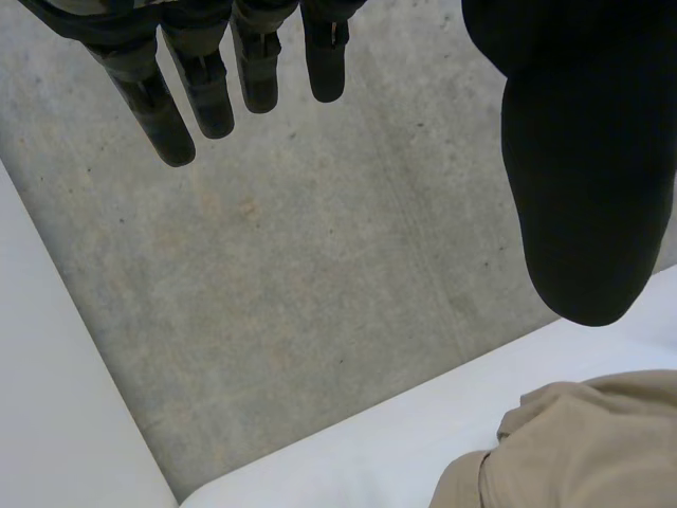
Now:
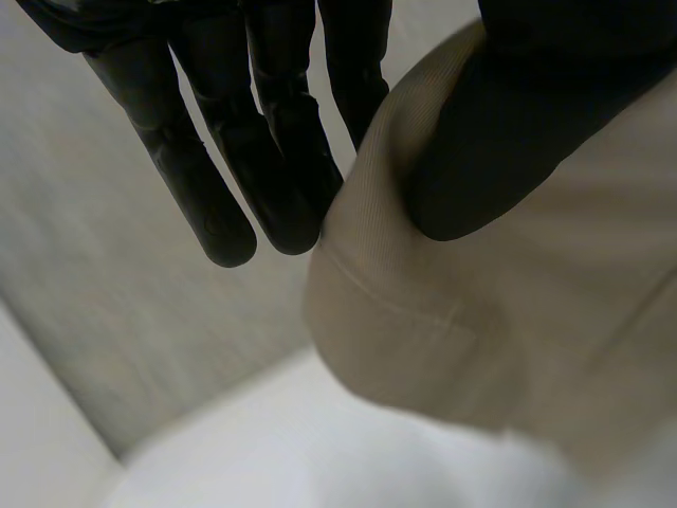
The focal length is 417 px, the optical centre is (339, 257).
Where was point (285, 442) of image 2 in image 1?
out of view
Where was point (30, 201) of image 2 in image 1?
[134, 278]
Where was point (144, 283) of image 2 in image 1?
[215, 350]
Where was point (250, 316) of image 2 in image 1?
[298, 385]
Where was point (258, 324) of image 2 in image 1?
[305, 392]
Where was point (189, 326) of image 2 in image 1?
[248, 389]
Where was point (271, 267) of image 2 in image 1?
[320, 345]
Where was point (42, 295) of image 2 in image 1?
[133, 354]
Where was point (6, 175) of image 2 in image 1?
[119, 257]
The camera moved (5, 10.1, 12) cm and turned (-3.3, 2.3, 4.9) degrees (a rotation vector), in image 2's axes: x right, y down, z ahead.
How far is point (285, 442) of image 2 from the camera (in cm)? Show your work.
Same point in image 1: out of view, so can't triangulate
Depth by eye ≈ 43.1 cm
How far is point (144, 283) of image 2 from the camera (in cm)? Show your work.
Same point in image 1: (215, 350)
Lens distortion: small
Corrected for the turn = (215, 350) rotated by (3.3, -2.3, -4.9) degrees = (206, 337)
Disparity in x = 206 - 144 = 62 px
Pixels from centre = 206 - 339 = -133 px
Depth = (focal length · move right - pixels from centre · move ahead) / disparity = (417 · 5 - (-133) · 12) / 62 = (2085 - (-1596)) / 62 = 3681 / 62 = 59.4 cm
